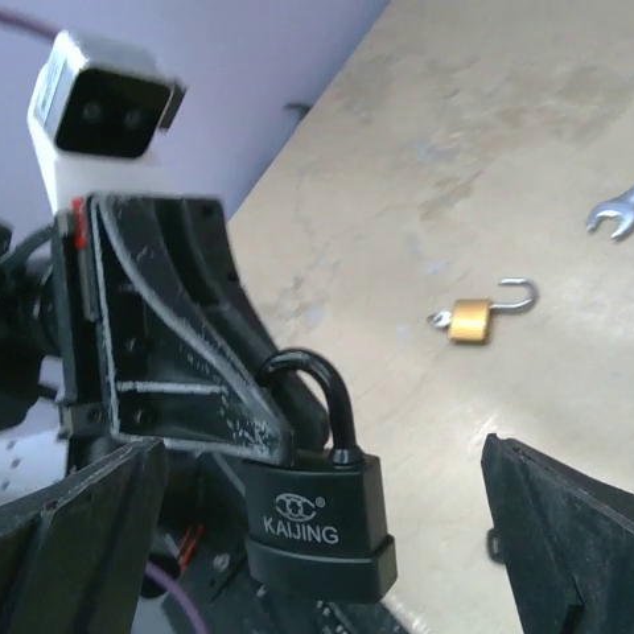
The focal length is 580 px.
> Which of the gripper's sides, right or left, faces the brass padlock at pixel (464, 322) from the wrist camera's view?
Right.
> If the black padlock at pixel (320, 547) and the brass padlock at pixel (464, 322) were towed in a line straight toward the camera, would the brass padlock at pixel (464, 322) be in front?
No.
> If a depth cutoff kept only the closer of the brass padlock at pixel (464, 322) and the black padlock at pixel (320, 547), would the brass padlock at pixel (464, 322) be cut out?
Yes.
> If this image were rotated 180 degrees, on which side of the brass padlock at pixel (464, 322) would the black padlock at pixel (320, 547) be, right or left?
Right.
